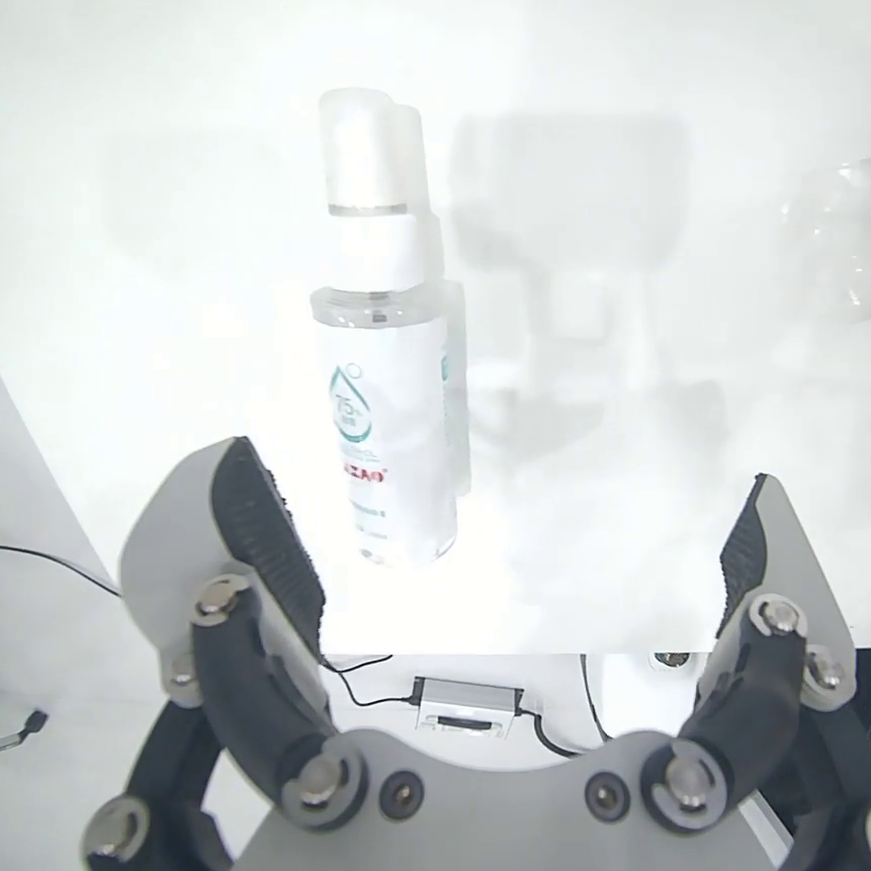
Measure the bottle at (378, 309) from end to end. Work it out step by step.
Real size ~ 14.3 cm
Edge pixels: (354, 89), (407, 564)
Size in the image = sqrt((407 - 354)**2 + (564 - 89)**2) = 478 px
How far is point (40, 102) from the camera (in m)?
0.128
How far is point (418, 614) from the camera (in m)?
0.242
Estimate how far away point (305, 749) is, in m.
0.064
